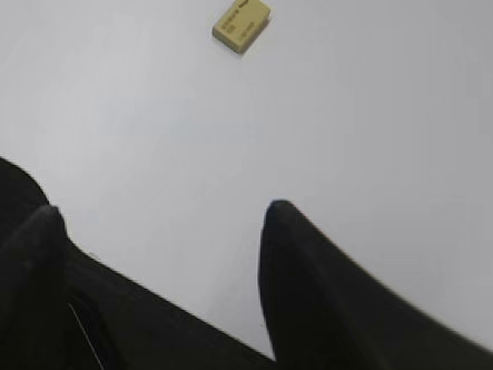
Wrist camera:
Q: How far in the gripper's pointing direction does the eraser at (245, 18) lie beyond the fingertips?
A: 22.8 centimeters
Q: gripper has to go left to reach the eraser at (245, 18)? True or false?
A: False
